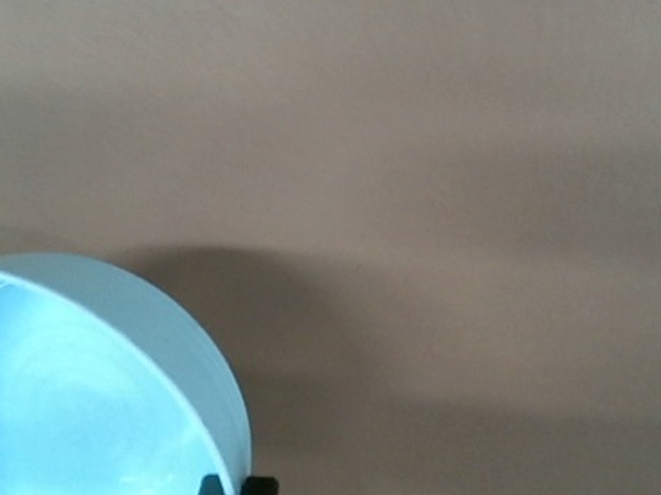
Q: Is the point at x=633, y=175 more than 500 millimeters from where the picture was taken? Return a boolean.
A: False
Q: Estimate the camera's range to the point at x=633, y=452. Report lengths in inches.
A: 8 inches.
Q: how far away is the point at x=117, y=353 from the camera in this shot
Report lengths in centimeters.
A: 19 centimeters.
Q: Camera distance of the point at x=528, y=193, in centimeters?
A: 20 centimeters.
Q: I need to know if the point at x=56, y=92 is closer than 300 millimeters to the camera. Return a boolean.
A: True
